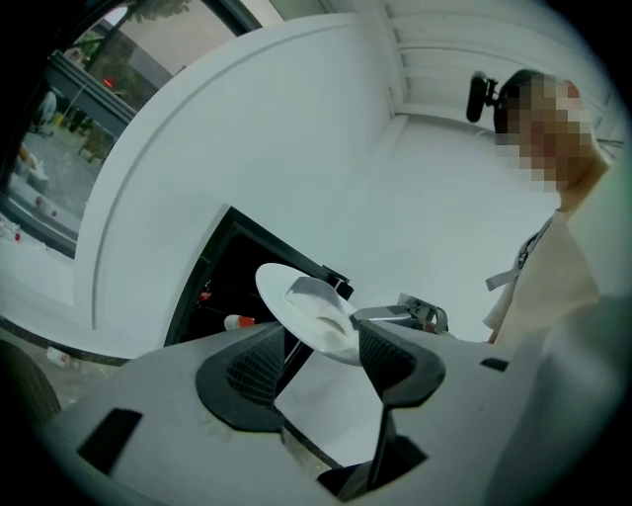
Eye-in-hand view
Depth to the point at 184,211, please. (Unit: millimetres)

Roughly 406 mm.

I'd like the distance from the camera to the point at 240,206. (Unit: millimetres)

545 mm, roughly.

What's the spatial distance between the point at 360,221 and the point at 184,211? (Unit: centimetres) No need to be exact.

They're about 89 cm apart.

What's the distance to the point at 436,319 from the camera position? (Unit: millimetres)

That's 159 mm.

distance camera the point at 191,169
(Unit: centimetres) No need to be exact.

37 cm from the camera.

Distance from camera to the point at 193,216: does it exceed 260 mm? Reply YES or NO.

YES

